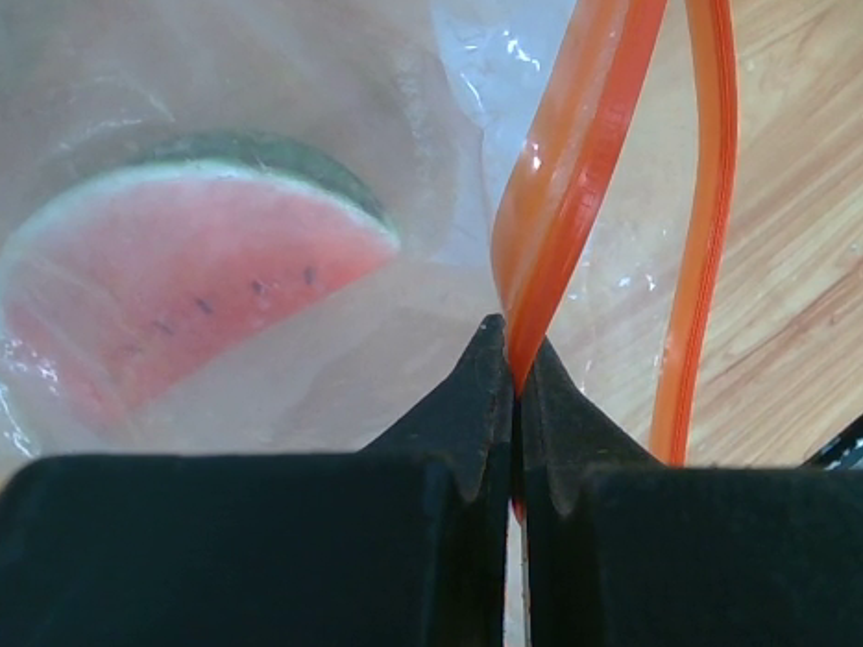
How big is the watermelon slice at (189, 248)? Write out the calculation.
Actual size ≈ 13.8 cm
Endpoints: (21, 346), (337, 163)
Size in pixels = √((337 - 21)² + (346 - 163)²) = 365 px
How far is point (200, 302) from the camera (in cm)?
26.3
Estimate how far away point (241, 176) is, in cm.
24.2
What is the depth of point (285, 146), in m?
0.297
